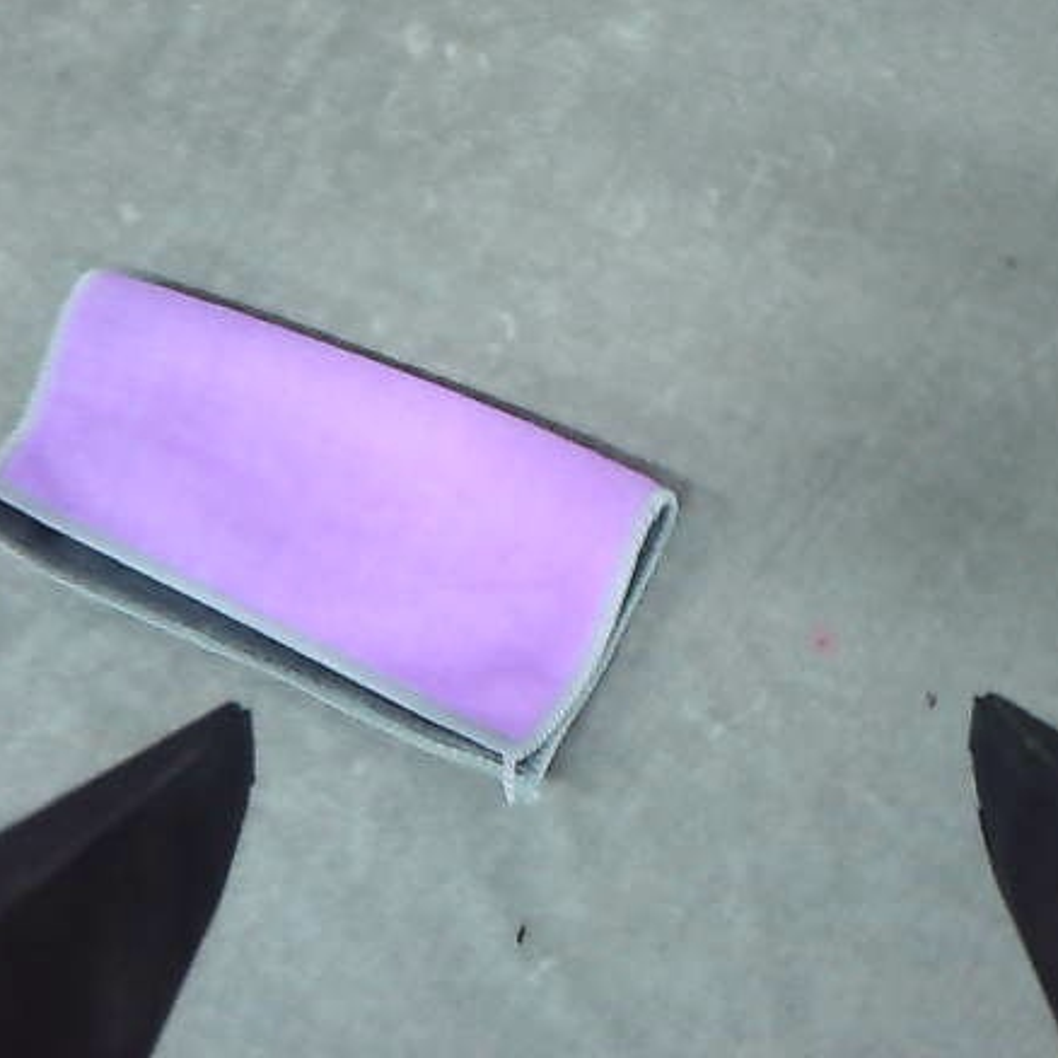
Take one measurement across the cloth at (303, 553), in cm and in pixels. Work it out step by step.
Real size: about 11.7 cm
Edges: (249, 666), (395, 366)
Size in the image = sqrt((395 - 249)^2 + (666 - 366)^2) = 334 px
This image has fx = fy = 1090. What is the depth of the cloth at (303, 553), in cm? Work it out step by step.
Depth = focal length * real size / size in the image = 1090 * 11.7 / 334 = 38.2 cm
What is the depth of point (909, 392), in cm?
36.8
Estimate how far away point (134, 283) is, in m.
0.42
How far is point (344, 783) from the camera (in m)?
0.38
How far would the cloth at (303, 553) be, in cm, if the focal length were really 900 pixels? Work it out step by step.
Depth = focal length * real size / size in the image = 900 * 11.7 / 334 = 31.5 cm
